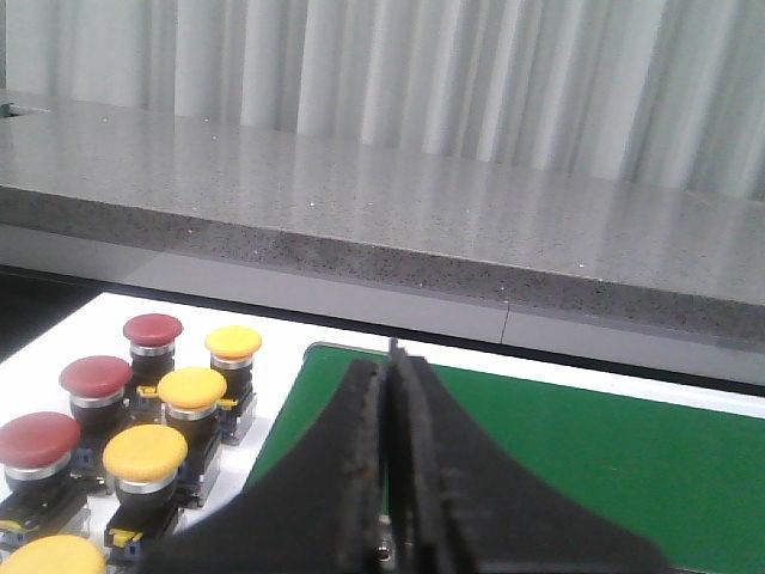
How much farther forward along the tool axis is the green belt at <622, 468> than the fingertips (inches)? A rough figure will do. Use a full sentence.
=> For the fingertips to be even with the green belt at <622, 468>, the arm must advance 7 in.
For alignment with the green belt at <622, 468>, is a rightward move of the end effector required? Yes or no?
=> Yes
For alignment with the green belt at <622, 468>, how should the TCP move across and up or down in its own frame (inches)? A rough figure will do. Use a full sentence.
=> The in-plane displacement from the gripper axis to the green belt at <622, 468> amounts to 5 in to the right and 6 in down.
